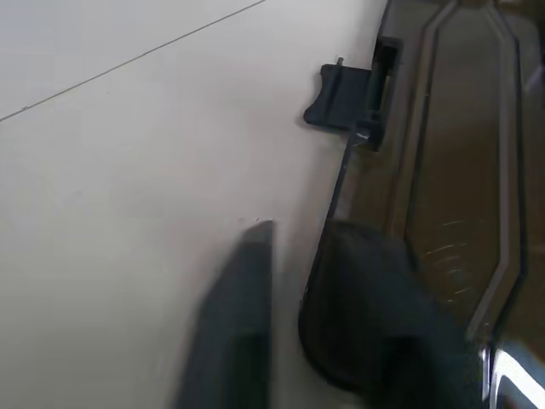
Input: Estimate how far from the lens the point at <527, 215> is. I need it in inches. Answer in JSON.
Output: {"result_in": 4}
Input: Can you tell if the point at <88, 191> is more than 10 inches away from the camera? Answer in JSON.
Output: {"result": false}
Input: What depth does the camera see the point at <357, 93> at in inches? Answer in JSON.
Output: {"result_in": 5}
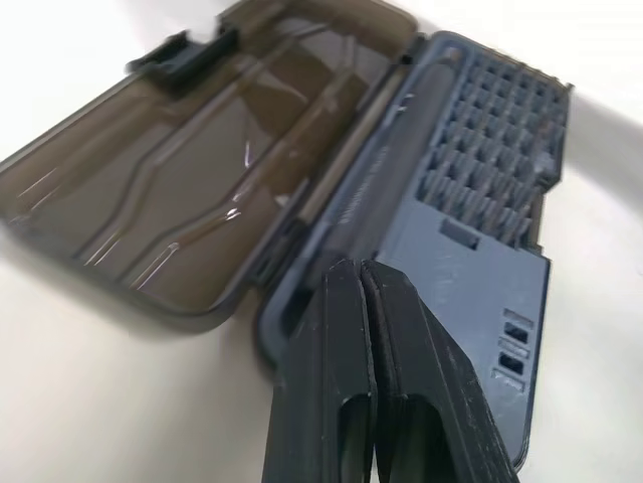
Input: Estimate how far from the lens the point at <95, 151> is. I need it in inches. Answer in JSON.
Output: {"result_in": 5}
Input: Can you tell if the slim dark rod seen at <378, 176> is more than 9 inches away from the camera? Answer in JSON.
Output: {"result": false}
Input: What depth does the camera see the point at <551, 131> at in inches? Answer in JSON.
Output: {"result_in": 7}
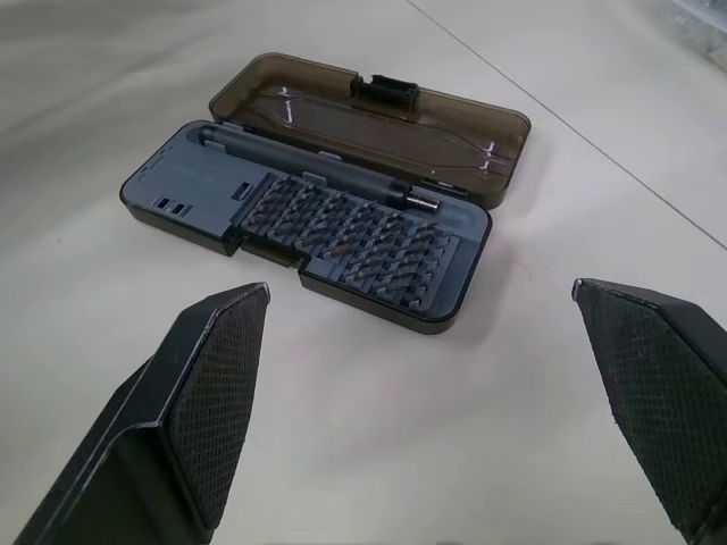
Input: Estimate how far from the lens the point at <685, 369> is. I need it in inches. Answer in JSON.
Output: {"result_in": 3}
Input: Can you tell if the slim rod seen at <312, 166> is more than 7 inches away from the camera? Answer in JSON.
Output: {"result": true}
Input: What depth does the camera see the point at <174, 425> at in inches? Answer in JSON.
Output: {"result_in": 2}
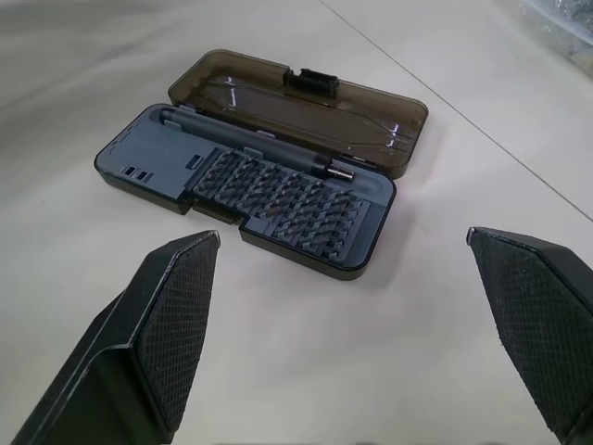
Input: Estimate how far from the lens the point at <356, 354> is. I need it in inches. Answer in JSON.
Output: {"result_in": 7}
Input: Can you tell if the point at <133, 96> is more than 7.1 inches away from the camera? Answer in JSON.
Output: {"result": true}
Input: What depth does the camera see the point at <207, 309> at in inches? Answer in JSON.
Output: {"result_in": 4}
